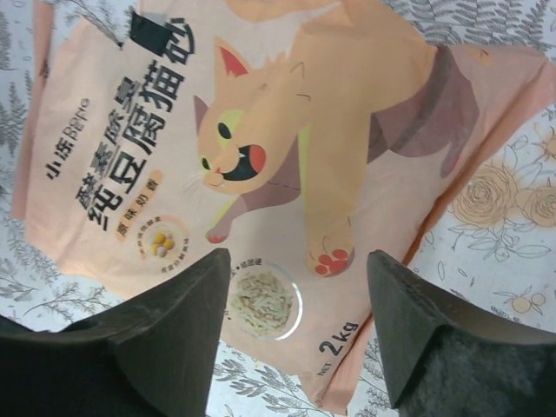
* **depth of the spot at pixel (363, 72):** 7.9 in
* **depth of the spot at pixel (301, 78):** 8.3 in
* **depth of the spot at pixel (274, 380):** 11.2 in
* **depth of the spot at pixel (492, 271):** 9.5 in
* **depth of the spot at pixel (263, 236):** 8.9 in
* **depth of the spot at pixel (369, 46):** 8.0 in
